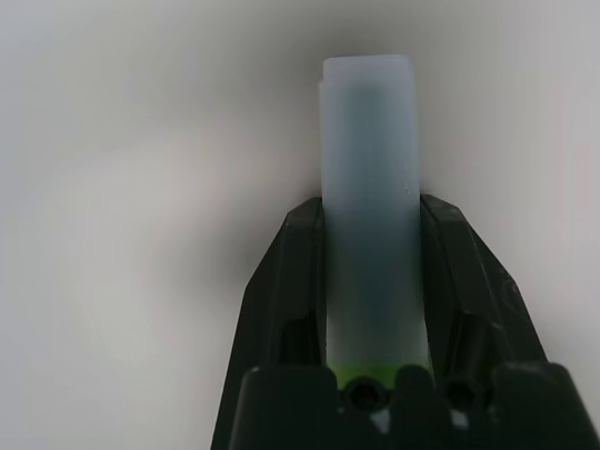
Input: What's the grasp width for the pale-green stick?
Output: The real width of the pale-green stick is roughly 2.4 cm.
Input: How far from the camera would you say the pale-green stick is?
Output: The range from the camera to the pale-green stick is 10.7 cm.
